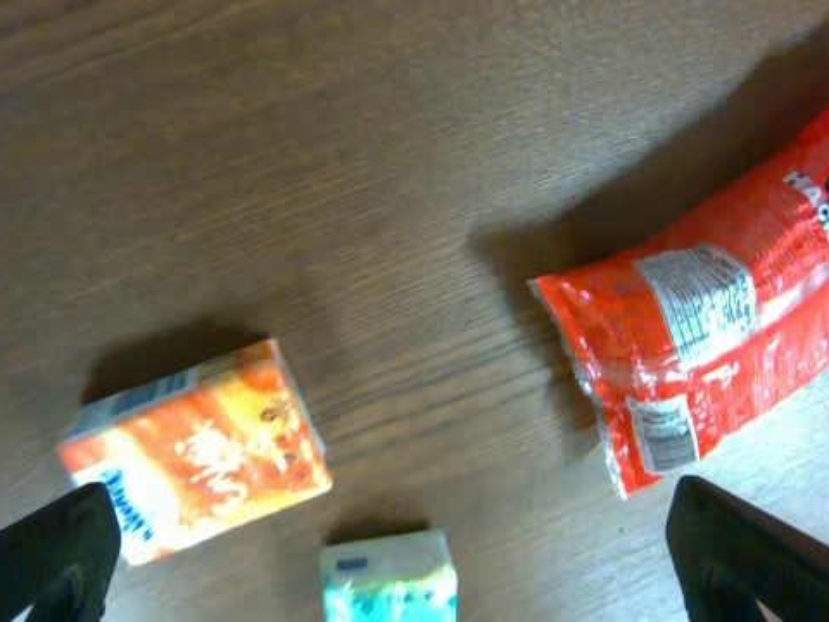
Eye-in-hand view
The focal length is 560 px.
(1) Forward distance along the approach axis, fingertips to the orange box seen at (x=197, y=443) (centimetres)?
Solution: around 7.3 cm
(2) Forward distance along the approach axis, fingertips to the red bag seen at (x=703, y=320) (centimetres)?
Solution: around 9.5 cm
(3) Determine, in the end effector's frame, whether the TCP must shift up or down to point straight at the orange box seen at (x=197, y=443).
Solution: down
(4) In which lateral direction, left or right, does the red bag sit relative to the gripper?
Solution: right
